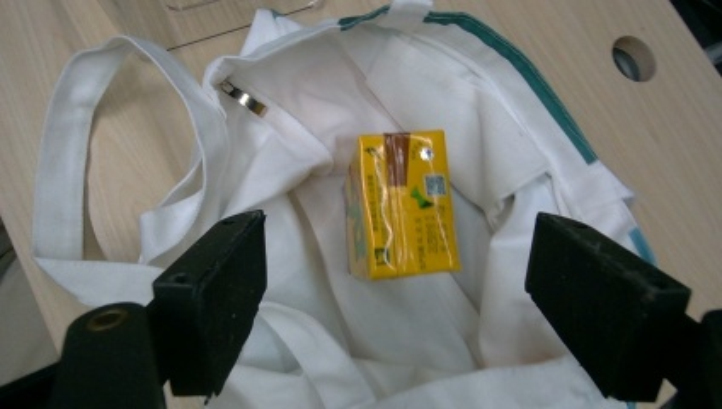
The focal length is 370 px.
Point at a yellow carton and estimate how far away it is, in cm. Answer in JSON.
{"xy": [402, 205], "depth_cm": 16.0}
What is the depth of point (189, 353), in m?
0.07
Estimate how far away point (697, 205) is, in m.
0.32
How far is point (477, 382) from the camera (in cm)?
17.9
